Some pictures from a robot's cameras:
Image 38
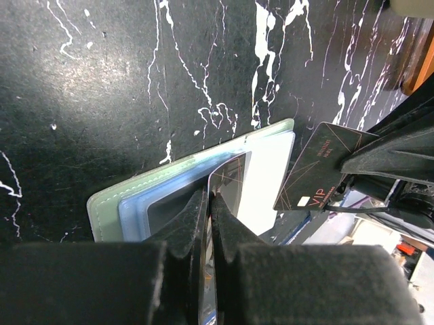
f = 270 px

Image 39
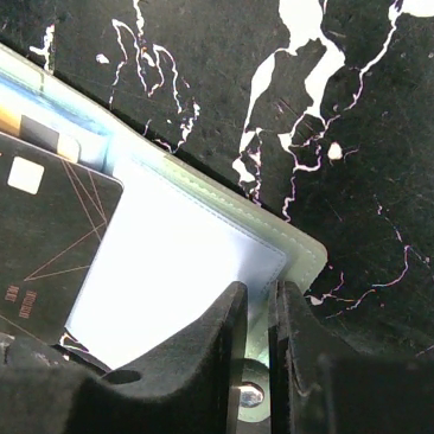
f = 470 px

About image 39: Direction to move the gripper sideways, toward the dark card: left.
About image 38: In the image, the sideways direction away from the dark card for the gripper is left.
